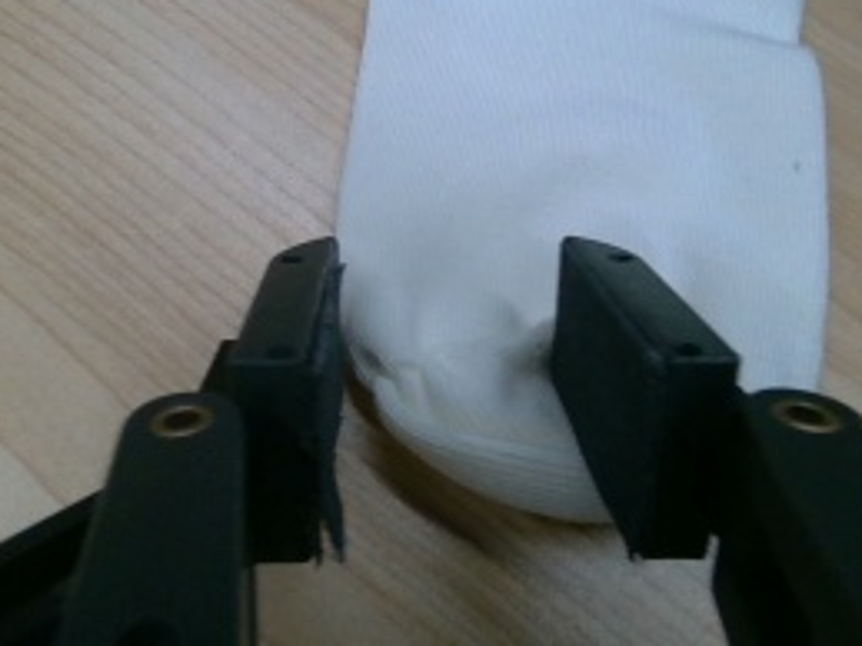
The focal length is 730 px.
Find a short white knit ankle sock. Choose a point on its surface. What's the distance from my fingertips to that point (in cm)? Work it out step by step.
Where the fingertips would meet: at (445, 288), depth ≈ 11.2 cm
Short white knit ankle sock: at (587, 104), depth ≈ 12.6 cm
Ahead = object depth - fingertip depth = 12.6 - 11.2 = 1.4 cm
Right of the fingertips ≈ 2.6 cm
Down from the fingertips ≈ -3.1 cm
Total distance = sqrt(ahead^2 + right^2 + down^2) = sqrt(1.4^2 + 2.6^2 + (-3.1)^2) = 4.3 cm
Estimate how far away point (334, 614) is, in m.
0.10
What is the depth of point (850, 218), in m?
0.13
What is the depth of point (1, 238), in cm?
11.7
